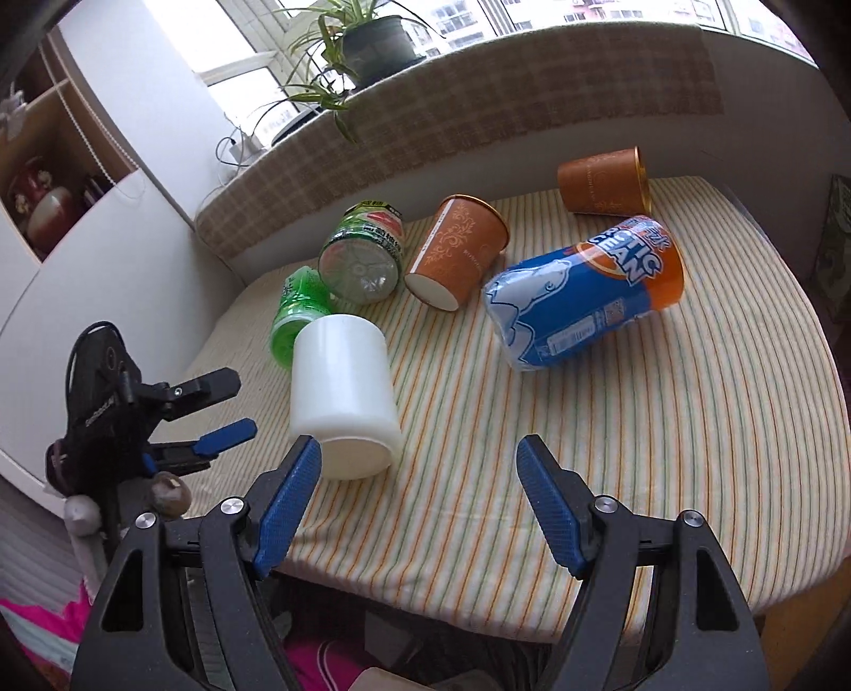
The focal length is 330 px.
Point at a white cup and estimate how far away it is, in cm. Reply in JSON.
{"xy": [341, 397], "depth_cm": 17.6}
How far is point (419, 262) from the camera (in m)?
0.25
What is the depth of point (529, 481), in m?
0.10
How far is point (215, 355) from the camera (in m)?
0.47
